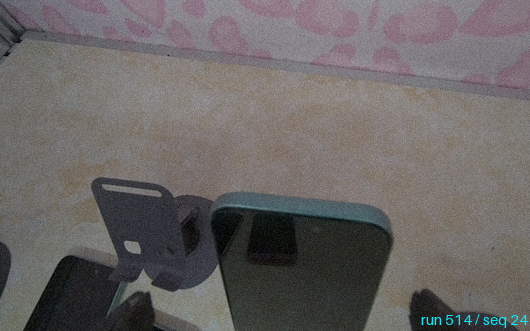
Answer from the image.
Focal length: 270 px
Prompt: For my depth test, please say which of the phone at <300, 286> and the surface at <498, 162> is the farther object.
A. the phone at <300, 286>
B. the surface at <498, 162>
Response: B.

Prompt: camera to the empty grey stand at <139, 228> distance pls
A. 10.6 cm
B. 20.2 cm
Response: B.

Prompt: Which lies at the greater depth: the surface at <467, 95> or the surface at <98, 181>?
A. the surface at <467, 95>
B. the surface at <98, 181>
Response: A.

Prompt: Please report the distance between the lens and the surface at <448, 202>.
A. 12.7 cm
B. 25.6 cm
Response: B.

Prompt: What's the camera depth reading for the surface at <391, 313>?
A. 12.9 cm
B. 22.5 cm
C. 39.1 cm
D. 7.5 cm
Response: B.

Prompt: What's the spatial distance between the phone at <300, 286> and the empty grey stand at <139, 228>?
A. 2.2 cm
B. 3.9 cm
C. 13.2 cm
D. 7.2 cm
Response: C.

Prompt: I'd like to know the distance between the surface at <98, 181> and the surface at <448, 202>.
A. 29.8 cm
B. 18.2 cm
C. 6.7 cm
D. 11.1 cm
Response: A.

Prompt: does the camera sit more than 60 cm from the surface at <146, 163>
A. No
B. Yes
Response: A.

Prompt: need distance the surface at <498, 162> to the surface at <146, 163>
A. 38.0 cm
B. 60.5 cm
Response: A.

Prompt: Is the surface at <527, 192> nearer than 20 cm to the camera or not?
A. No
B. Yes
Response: A.

